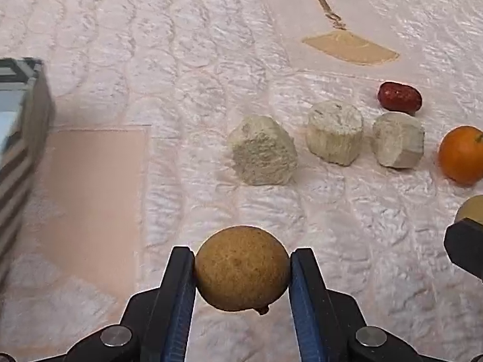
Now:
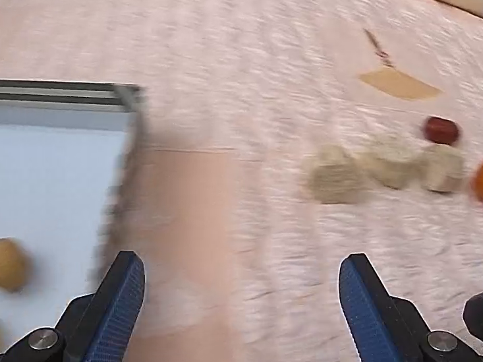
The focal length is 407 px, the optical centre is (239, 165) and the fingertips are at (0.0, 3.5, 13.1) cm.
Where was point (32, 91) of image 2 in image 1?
out of view
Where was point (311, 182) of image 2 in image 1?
[236, 160]
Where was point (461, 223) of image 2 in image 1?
[423, 205]
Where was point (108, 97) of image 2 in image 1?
[7, 74]
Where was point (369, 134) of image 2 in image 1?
[311, 102]
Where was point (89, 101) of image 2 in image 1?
out of view
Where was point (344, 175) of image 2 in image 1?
[275, 150]
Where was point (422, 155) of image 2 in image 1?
[375, 126]
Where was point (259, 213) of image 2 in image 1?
[173, 199]
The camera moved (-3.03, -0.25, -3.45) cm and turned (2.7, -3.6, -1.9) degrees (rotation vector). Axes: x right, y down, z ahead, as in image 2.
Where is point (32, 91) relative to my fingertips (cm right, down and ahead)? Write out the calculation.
Same point in image 1: out of view, so can't triangulate
Estimated depth ≈ 22.2 cm
Right of the camera ≈ -12.6 cm
Down from the camera ≈ -4.5 cm
From the fingertips = (right, down, depth) - fingertips = (-12.6, -4.5, 22.2) - (0.0, 3.5, 13.1) = (-12.6, -8.0, 9.1) cm
Between the fingers? no
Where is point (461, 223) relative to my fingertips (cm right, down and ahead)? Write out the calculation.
Same point in image 1: (423, 205)
Lens distortion: too large to triangulate
Estimated depth ≈ 22.6 cm
Right of the camera ≈ 13.9 cm
Down from the camera ≈ 3.6 cm
From the fingertips = (right, down, depth) - fingertips = (13.9, 3.6, 22.6) - (0.0, 3.5, 13.1) = (13.9, 0.1, 9.5) cm
Between the fingers? no
